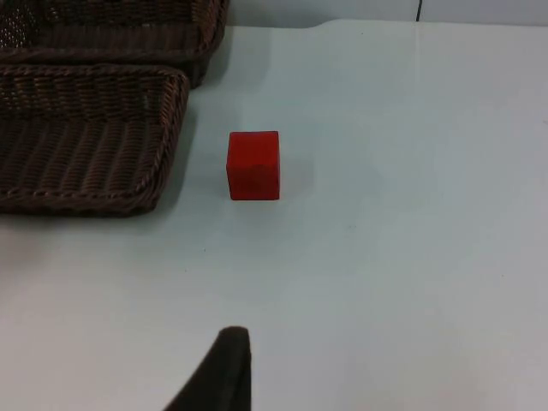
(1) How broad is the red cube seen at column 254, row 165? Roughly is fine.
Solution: 0.05 meters
